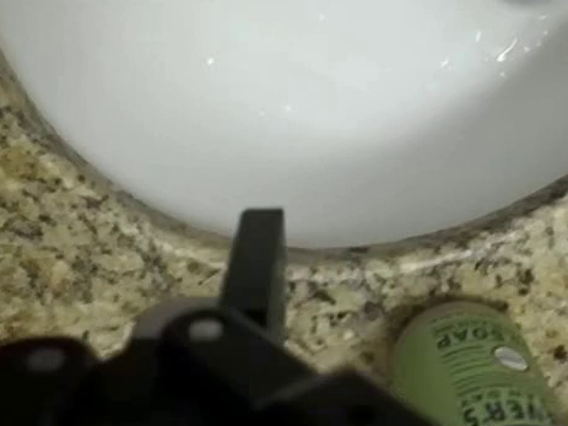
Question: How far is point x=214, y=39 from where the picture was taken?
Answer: 38.2 cm

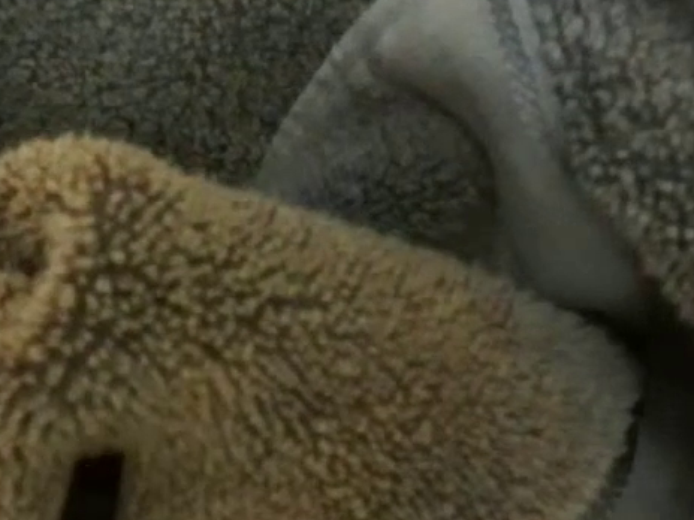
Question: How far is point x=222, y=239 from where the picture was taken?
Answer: 15.4 cm

